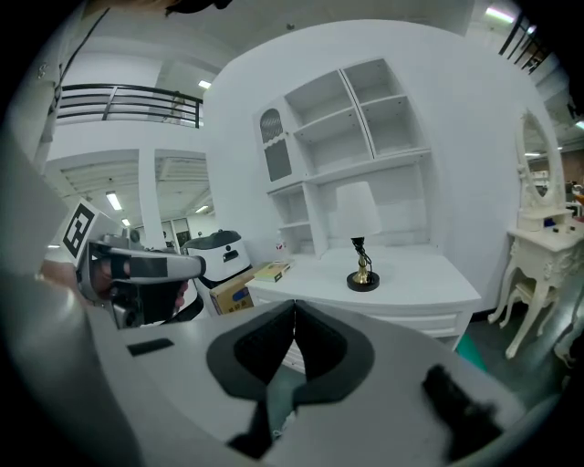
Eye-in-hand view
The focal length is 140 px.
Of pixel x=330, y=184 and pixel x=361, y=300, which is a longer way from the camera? I'd go with pixel x=330, y=184.
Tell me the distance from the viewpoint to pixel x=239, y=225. About 63.6 inches.
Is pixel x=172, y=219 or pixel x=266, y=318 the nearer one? The nearer one is pixel x=266, y=318.
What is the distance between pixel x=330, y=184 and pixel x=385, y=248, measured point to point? Best guess: 23.0 inches.
